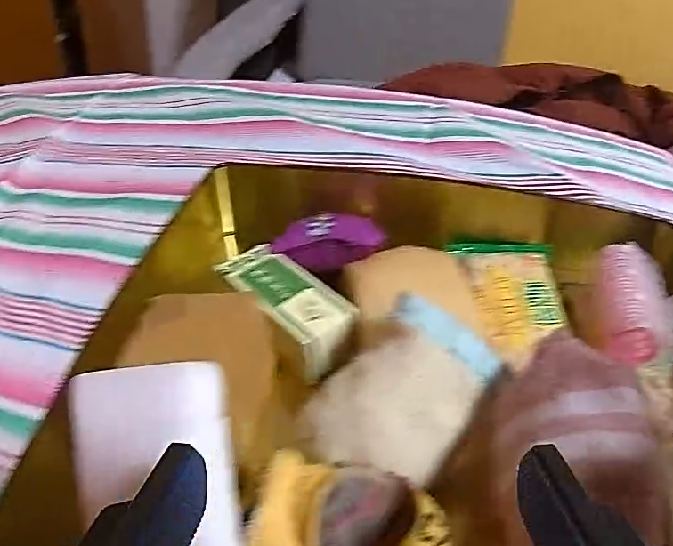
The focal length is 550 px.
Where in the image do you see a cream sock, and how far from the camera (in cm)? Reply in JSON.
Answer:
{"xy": [391, 403], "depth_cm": 18.1}

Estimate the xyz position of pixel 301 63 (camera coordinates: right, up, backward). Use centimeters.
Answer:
(-7.0, 40.2, -99.6)

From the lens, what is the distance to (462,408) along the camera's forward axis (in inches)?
7.09

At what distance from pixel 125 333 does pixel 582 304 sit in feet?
0.739

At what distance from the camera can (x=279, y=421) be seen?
9.24 inches

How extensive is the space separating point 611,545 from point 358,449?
0.371 feet

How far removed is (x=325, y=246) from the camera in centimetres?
27.5

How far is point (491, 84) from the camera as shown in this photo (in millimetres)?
661

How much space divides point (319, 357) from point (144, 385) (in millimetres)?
97

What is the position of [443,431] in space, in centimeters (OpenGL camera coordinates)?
(3.6, -5.3, -17.6)

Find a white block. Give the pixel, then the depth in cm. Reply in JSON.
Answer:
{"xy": [141, 412], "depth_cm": 15.3}

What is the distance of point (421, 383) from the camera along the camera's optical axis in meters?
0.183

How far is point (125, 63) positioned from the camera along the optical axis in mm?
1211

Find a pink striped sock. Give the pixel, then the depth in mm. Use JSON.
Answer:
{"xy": [561, 413], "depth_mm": 148}

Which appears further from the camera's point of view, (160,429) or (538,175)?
(538,175)

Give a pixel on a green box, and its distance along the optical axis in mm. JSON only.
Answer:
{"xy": [287, 296], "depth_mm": 252}

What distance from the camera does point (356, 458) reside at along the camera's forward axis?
0.177 m

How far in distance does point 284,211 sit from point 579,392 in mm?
213

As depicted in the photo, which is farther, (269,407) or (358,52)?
(358,52)

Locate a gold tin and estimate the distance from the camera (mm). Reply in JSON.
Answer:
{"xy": [204, 216], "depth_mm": 298}

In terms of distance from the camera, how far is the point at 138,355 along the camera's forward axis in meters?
0.198

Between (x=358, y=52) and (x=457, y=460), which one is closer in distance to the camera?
(x=457, y=460)
